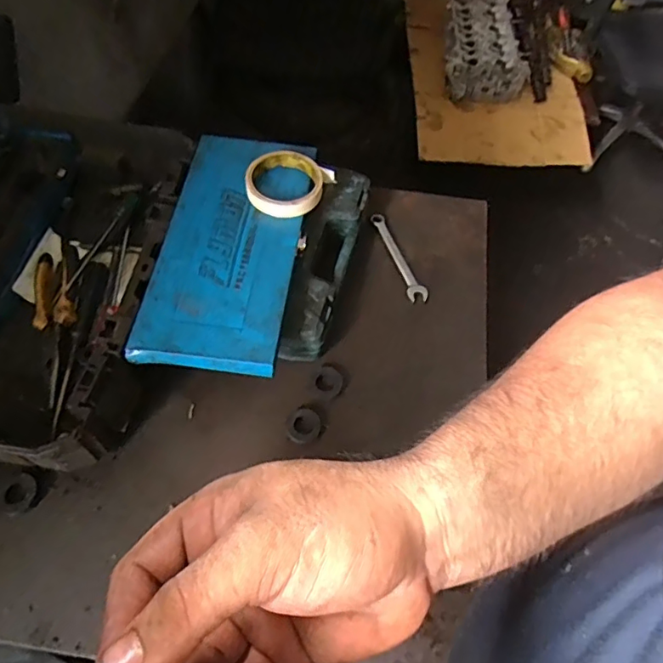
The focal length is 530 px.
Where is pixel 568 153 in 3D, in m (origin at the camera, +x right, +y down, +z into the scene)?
(0.716, -0.539, 1.604)

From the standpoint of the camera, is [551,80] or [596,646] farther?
[551,80]

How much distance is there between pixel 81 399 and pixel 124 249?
0.245 m

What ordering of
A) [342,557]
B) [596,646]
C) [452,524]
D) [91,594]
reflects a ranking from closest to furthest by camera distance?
[342,557] → [452,524] → [596,646] → [91,594]

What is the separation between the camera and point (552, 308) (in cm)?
175.8

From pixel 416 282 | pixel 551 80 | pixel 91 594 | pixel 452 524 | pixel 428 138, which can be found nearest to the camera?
pixel 452 524

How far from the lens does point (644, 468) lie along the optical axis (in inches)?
9.88

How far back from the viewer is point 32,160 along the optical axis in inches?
27.66

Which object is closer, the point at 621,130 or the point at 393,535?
the point at 393,535

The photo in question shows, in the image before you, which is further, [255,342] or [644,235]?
[644,235]

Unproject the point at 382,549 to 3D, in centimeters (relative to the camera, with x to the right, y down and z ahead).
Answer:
(1.7, 7.1, 17.4)

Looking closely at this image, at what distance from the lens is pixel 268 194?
638mm

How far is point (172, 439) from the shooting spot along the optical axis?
1.869 ft

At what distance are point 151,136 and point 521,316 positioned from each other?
4.445ft

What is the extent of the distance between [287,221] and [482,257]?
262 millimetres

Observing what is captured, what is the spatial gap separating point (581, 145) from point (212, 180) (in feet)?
4.659

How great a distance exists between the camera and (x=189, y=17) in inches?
63.43

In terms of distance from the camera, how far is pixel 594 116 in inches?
68.95

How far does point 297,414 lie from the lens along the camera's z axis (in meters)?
0.578

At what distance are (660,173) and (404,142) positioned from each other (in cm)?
89.8

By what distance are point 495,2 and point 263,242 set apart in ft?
5.754

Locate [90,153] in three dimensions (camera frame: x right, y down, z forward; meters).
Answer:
(-0.327, -0.242, 0.720)

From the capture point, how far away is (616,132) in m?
1.787
